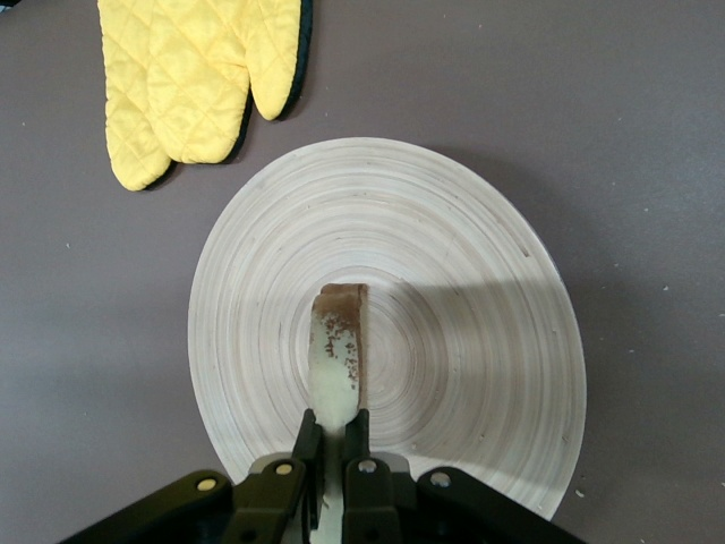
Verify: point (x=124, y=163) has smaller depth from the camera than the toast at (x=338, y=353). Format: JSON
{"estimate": false}
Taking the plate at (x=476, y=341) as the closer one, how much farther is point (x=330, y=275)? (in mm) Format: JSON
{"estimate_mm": 53}
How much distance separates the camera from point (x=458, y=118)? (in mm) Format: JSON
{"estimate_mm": 295}
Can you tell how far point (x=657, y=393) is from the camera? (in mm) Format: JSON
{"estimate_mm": 249}
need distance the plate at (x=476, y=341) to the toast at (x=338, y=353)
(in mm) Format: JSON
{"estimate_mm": 148}
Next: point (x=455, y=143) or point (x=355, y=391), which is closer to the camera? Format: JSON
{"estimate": "point (x=355, y=391)"}
